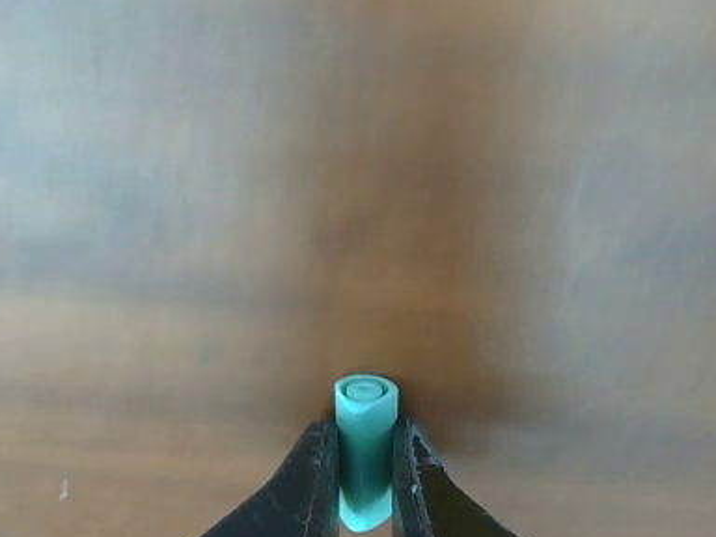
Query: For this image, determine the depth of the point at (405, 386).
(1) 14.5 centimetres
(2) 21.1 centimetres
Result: 1
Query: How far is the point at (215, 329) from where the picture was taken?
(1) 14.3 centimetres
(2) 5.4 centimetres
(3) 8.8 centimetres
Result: 1
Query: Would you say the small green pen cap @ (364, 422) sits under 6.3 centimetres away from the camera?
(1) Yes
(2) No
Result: 2
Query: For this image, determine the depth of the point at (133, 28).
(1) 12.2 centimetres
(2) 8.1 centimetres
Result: 1
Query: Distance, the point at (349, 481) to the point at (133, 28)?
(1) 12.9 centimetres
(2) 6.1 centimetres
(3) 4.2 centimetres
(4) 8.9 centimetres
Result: 4
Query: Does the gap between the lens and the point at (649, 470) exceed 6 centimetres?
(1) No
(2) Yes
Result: 2
